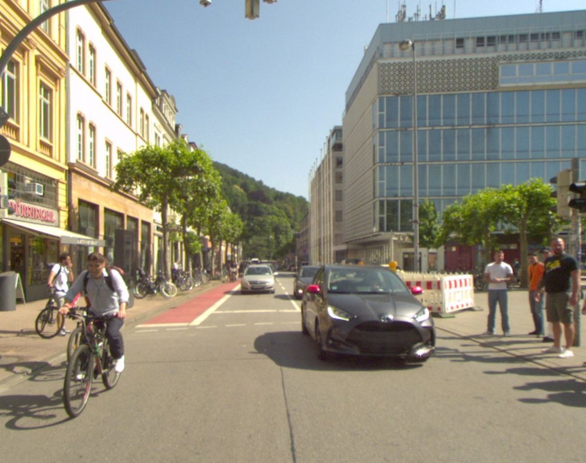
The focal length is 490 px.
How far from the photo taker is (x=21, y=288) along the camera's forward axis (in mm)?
15573

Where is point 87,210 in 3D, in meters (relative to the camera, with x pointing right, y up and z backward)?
(-10.56, 1.01, -24.36)

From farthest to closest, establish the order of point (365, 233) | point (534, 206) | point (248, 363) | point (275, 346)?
point (365, 233) > point (534, 206) > point (275, 346) > point (248, 363)

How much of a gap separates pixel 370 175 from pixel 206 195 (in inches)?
1684

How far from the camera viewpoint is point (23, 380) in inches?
270

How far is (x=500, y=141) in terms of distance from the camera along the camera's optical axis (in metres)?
59.2

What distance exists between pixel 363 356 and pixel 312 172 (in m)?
46.6

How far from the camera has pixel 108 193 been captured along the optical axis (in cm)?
2704

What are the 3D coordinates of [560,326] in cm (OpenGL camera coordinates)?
(416, -151, -774)

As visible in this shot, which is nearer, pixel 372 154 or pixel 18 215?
pixel 18 215

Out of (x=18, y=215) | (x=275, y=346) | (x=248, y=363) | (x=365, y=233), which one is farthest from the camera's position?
(x=365, y=233)

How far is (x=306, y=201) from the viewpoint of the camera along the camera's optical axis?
60830 mm

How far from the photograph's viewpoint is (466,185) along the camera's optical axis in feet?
196

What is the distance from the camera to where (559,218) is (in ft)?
29.3

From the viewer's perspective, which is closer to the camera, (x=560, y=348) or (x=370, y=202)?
(x=560, y=348)

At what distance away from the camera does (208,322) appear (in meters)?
13.3

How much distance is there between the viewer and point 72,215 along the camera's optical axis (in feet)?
71.6

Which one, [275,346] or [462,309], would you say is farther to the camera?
[462,309]

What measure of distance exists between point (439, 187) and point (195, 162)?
143 ft

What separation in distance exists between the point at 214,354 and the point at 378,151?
54.5 m

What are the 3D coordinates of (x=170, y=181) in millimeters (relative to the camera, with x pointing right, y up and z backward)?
(-5554, 2207, -21687)

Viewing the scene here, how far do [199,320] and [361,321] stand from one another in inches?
298

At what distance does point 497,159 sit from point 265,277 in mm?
44474
